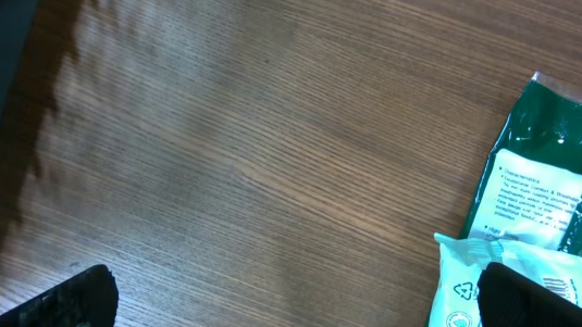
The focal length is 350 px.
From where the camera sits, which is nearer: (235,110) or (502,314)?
(502,314)

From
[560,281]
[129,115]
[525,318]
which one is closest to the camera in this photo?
[525,318]

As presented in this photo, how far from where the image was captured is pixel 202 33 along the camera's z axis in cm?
21.6

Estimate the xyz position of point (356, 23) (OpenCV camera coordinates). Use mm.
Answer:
(39, -84, 209)

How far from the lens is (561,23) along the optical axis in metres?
0.201

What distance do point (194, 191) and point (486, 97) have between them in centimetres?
18.5

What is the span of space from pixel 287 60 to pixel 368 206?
0.101 metres

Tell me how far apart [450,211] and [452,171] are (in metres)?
0.024

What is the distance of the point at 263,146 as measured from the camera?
0.707 feet

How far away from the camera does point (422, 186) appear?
0.688 feet

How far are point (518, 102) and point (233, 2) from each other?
180 millimetres

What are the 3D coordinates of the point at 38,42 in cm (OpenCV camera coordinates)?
(-15.9, -7.6, 22.3)

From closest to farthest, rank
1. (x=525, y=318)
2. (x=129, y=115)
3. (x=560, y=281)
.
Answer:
(x=525, y=318), (x=560, y=281), (x=129, y=115)

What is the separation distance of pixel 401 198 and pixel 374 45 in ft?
0.306

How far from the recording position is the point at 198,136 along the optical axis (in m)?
0.218

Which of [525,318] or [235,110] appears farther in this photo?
[235,110]

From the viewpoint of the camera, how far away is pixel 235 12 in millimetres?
214

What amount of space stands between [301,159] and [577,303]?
165 millimetres

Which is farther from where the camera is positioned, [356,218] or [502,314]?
[356,218]

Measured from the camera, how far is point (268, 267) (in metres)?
0.218

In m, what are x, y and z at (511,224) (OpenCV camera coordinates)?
(0.126, 0.035, 0.197)

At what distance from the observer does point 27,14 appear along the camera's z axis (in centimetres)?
22.1

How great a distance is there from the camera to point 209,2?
215 millimetres
